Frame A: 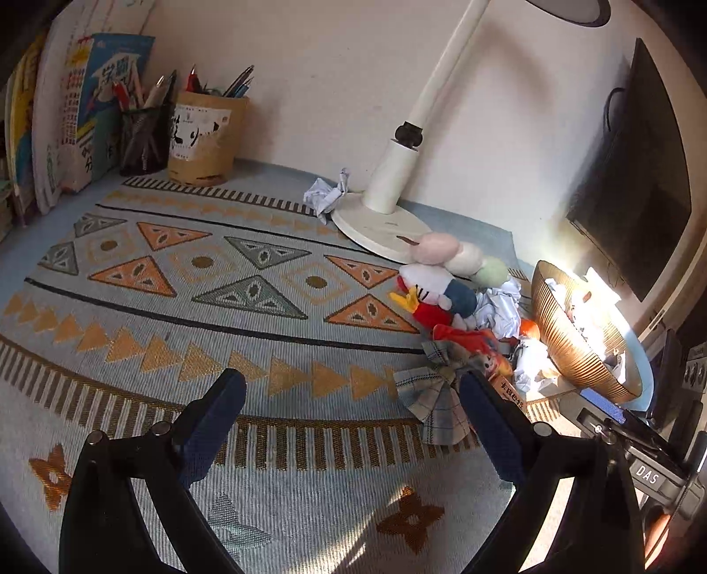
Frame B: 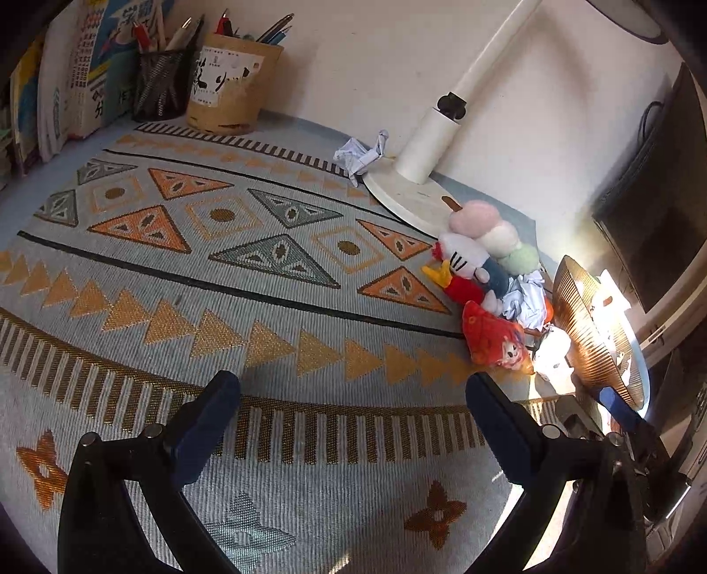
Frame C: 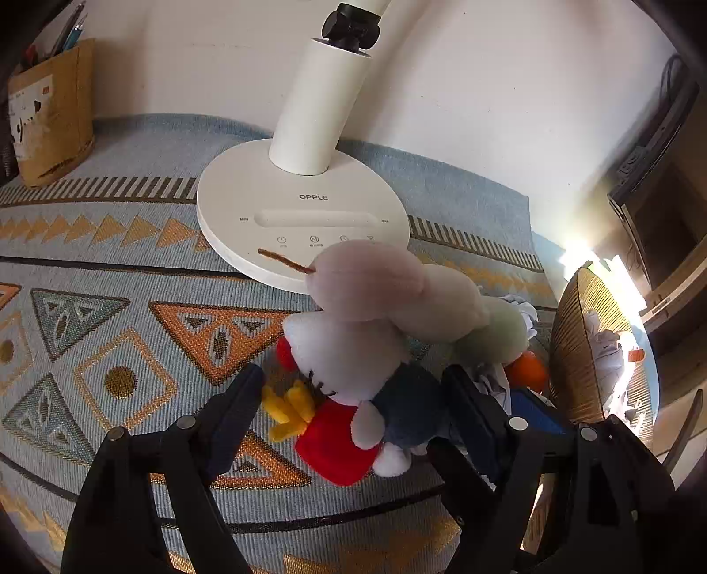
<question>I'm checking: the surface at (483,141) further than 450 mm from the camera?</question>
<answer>nope</answer>
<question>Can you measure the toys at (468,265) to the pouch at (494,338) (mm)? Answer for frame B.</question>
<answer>70</answer>
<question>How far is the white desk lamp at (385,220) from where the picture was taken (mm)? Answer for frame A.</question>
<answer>351</answer>
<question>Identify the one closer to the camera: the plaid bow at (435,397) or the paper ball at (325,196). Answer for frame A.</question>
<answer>plaid bow</answer>
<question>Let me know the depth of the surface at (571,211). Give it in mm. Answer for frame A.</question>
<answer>382</answer>
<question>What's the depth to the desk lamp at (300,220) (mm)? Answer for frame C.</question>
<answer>163</answer>
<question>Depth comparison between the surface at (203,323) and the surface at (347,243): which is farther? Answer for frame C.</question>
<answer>surface at (203,323)</answer>
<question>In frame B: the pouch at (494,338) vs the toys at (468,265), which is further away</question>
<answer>toys</answer>
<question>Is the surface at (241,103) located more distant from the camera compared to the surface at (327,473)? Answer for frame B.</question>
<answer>yep</answer>
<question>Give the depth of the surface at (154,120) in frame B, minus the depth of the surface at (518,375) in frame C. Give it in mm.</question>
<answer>68</answer>
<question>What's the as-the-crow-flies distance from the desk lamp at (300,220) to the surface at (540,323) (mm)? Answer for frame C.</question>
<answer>267</answer>
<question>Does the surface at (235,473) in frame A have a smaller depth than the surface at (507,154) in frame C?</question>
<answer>yep</answer>
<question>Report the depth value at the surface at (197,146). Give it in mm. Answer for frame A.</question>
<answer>250</answer>
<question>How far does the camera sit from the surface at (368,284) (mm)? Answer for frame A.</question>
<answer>261</answer>
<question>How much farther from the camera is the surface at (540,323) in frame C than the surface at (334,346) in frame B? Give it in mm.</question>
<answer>93</answer>
